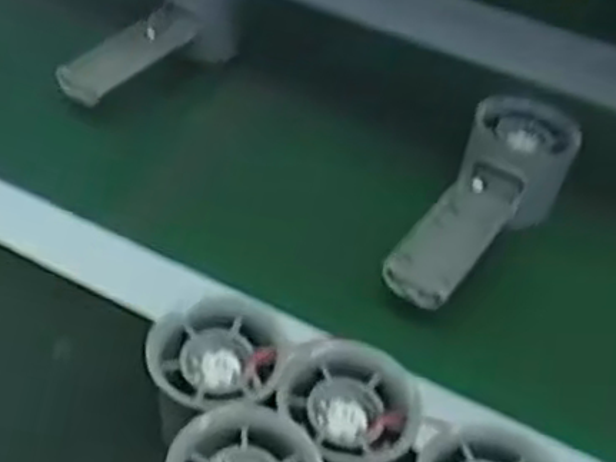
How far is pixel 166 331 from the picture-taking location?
0.394 meters

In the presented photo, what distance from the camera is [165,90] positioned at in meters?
0.604

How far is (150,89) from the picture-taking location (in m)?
0.604

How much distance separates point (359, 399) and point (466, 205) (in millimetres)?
166

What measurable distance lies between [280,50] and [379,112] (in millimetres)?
84

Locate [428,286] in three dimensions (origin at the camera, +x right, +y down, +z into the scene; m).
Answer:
(0.057, 0.027, 0.477)

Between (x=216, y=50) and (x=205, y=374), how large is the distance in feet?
0.996

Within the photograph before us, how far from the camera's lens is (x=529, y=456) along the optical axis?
0.377m

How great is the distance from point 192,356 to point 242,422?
0.045 m

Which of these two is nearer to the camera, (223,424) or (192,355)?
(223,424)

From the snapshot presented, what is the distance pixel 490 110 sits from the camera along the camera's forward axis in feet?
1.857

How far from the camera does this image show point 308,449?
0.360 meters

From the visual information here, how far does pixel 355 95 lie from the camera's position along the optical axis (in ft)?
2.295

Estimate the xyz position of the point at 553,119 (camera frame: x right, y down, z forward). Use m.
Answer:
(0.136, -0.062, 0.556)

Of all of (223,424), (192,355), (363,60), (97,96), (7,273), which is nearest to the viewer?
(223,424)

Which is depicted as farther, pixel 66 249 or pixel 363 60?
pixel 363 60

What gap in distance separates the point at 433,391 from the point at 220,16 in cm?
33.7

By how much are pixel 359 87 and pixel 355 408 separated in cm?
35.0

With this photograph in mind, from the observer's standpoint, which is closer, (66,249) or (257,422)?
(257,422)

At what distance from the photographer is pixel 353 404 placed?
1.294 ft

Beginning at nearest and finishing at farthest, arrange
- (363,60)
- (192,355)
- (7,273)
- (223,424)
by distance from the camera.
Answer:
1. (223,424)
2. (192,355)
3. (7,273)
4. (363,60)

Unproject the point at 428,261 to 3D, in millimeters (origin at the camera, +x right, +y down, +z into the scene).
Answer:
(59, 15, 492)

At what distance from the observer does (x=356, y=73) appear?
693 mm
